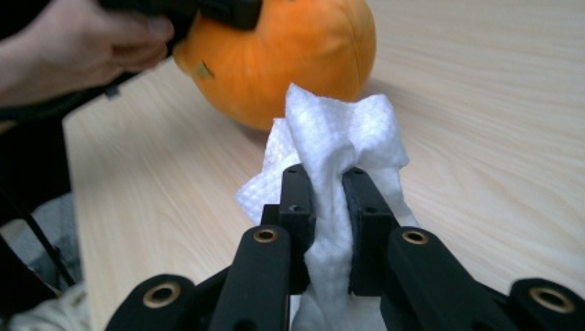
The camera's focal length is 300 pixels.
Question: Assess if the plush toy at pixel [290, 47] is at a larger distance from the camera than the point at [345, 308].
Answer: Yes.

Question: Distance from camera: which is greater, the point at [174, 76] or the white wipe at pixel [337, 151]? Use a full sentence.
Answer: Comparing the point at [174, 76] with the white wipe at pixel [337, 151], the object at greater depth is the point at [174, 76].

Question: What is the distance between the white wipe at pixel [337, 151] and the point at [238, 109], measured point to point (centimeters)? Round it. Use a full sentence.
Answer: The segment joining the white wipe at pixel [337, 151] and the point at [238, 109] has a length of 14 cm.

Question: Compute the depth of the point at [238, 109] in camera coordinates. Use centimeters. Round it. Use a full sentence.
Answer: Measured from the camera, the point at [238, 109] is 22 cm away.

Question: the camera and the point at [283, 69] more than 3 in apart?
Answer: Yes.

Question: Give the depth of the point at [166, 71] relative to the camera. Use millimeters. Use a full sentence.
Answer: The point at [166, 71] is at a depth of 497 mm.

